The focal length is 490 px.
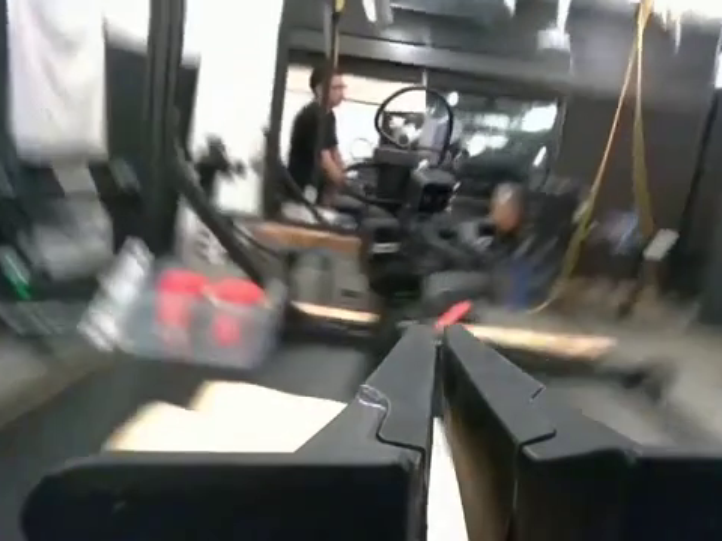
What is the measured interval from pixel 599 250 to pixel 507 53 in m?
1.595

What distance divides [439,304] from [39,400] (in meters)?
0.466

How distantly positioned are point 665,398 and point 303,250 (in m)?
1.292

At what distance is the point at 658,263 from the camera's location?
11.959ft

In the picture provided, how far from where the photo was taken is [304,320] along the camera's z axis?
74.9 cm

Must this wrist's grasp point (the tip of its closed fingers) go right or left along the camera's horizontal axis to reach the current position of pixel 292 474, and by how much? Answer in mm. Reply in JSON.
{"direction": "left", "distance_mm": 24}

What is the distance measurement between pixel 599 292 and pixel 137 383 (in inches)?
146.14

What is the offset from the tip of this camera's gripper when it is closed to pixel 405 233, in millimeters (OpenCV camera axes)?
(33, -61, 459)

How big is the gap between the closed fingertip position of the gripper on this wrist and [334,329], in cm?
64.4

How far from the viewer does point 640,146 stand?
3.476 meters

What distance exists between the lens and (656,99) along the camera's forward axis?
341.4 cm

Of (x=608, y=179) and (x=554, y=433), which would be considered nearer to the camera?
(x=554, y=433)

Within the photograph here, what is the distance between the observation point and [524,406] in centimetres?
6.8

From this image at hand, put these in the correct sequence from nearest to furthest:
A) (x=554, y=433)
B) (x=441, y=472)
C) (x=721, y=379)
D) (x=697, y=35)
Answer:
(x=554, y=433), (x=441, y=472), (x=721, y=379), (x=697, y=35)

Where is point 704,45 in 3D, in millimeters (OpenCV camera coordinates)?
(2488, -1630, 3333)

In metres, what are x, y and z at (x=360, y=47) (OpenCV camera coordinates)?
(-0.001, -1.517, 3.331)

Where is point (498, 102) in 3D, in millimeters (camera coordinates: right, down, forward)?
(977, -1189, 3407)

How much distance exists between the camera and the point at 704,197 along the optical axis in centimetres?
358.2

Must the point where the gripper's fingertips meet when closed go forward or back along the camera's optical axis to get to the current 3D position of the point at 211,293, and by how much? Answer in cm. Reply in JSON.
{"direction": "forward", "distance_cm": 52.6}

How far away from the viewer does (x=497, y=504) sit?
68 millimetres

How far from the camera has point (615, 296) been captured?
3.660 meters

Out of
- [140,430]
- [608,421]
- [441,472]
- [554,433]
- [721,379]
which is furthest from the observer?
[721,379]

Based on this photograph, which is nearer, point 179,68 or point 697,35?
point 179,68

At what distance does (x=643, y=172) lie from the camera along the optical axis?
11.553 ft

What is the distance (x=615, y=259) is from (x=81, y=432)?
385.4 cm

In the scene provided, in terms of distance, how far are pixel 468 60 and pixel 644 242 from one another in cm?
192.0

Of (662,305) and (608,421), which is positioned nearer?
(608,421)
